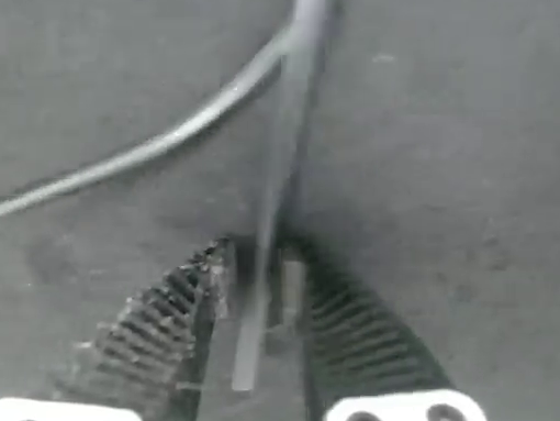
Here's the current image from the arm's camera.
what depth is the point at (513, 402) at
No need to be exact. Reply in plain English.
It's roughly 14 cm from the lens.
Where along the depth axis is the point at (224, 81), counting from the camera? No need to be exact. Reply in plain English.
About 10 cm from the camera.
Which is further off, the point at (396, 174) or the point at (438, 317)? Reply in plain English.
It would be the point at (438, 317).
